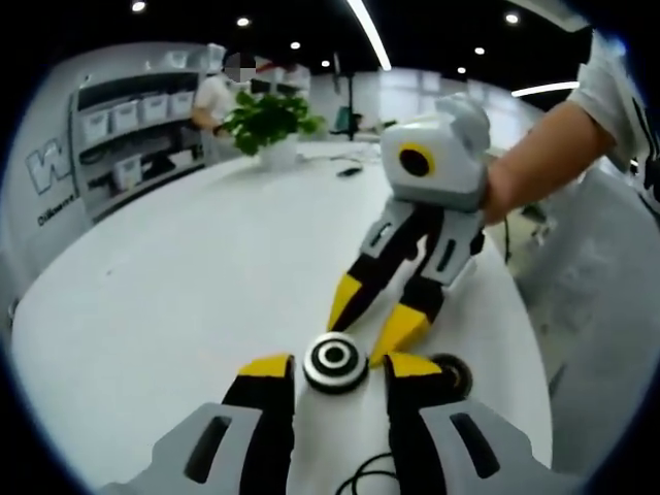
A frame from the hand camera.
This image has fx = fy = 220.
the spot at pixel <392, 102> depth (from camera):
404 centimetres
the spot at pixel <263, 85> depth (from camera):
264 centimetres
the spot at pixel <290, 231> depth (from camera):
32 centimetres
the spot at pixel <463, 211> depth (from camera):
14 centimetres
